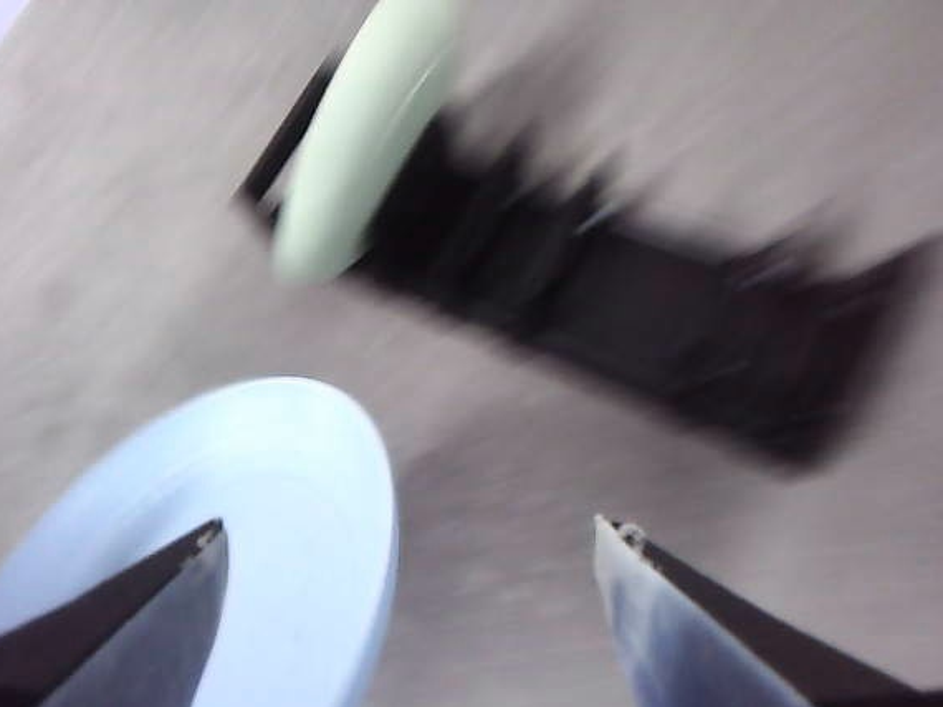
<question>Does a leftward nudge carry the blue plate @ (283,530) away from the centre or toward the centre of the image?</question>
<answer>away from the centre</answer>
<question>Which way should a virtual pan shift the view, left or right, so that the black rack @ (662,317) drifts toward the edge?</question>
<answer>left</answer>
